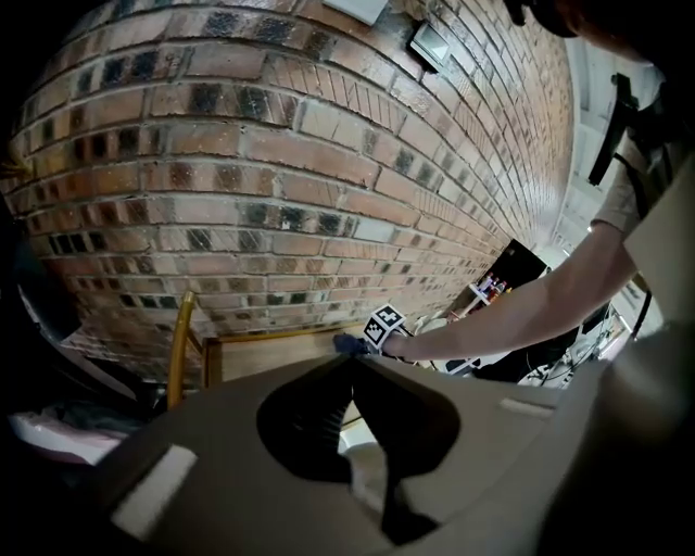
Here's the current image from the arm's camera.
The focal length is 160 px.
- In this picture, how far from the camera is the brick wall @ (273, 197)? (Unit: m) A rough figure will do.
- Its depth is about 0.26 meters.
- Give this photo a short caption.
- Reaching out beside a brick wall
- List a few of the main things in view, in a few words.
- Brick wall, person's arm, patterned marker cube, dark gripper jaws
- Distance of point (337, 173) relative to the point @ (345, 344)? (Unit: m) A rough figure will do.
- About 0.45 meters.
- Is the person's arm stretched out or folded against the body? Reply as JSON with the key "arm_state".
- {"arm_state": "stretched out"}
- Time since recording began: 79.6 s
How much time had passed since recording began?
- 79.6 seconds had passed since recording began.
